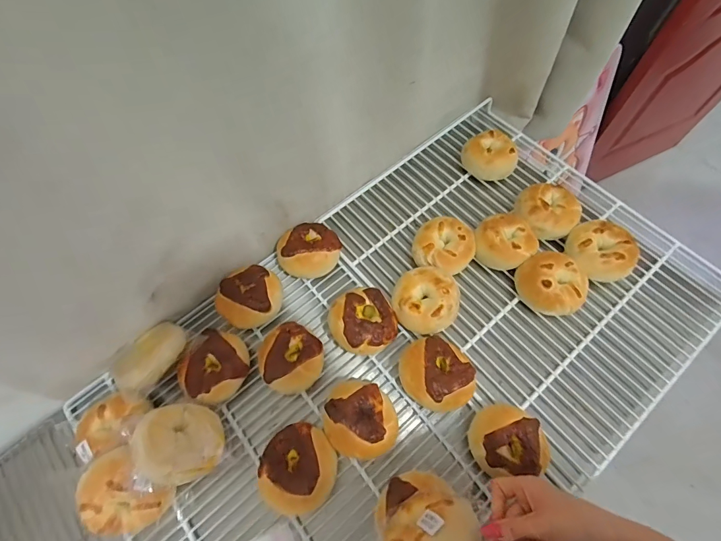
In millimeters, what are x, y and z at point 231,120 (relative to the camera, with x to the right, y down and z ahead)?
(-159, -184, 459)

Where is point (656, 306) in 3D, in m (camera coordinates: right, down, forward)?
(0.493, 0.060, 0.626)

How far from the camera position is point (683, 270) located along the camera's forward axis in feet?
2.100

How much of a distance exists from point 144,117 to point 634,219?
79.7 cm

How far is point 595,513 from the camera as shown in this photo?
0.339 metres

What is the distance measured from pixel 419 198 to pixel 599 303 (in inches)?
14.29

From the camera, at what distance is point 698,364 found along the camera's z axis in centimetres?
129.1

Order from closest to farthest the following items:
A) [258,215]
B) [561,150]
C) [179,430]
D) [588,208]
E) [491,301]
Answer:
[179,430]
[258,215]
[491,301]
[588,208]
[561,150]

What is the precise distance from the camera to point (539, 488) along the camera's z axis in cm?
36.6

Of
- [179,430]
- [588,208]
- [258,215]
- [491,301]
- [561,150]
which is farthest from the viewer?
[561,150]

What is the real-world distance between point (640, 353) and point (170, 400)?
767mm

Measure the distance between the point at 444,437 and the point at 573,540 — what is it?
0.771 ft

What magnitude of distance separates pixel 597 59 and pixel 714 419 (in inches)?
49.25

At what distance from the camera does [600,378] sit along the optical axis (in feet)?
1.924

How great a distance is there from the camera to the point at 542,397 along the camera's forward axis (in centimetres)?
57.7

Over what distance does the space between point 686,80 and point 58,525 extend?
6.385 ft

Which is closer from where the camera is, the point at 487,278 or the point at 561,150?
the point at 487,278

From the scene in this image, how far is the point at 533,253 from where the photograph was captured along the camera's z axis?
63.7 centimetres

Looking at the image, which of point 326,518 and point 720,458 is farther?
point 720,458

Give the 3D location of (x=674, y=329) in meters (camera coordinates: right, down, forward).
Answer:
(0.509, 0.096, 0.609)

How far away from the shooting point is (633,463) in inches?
46.88

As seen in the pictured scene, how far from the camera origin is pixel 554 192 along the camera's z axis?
663 mm

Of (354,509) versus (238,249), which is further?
(238,249)
